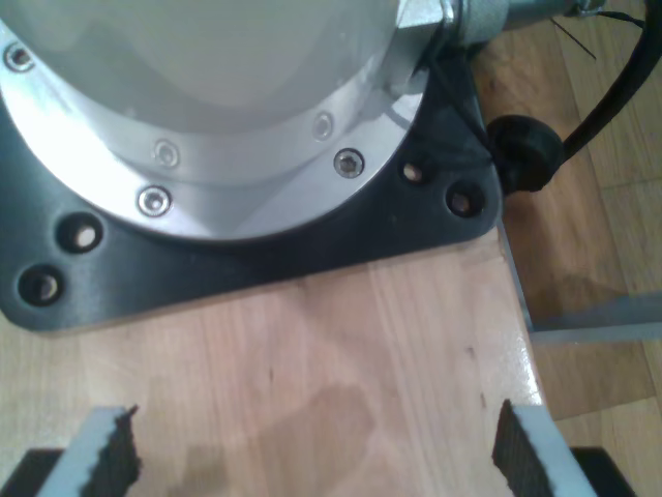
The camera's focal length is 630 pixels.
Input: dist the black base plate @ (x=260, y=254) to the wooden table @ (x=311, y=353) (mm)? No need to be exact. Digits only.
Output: 37
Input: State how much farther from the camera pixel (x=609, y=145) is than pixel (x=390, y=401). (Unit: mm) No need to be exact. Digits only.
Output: 941
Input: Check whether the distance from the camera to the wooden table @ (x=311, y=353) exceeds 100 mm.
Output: Yes
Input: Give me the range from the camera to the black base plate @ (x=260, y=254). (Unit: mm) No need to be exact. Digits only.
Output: 167
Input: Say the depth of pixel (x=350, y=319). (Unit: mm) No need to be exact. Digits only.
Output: 187
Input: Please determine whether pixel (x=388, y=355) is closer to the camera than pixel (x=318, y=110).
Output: No
